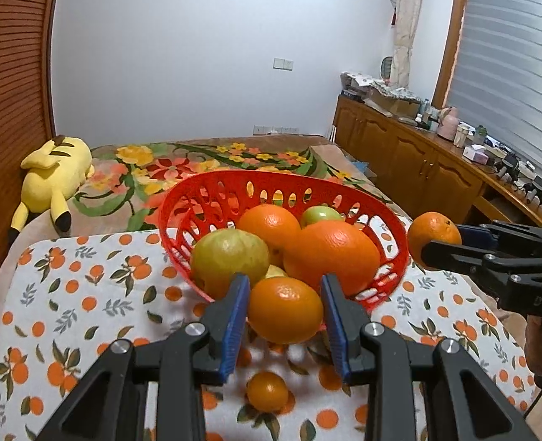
sensor-to-tiny orange fruit at (267, 391) distance: 17.1 centimeters.
farther from lens, the red perforated plastic basket at (222, 187) or point (178, 73): Point (178, 73).
which nearer point (97, 322) vs point (446, 291): Point (97, 322).
point (196, 161) depth: 113.8 centimeters.
est. distance the red perforated plastic basket at (222, 187) to the tiny orange fruit at (267, 391): 23.9 centimeters.
d_depth(point (88, 308), point (306, 335)): 11.6 centimeters.
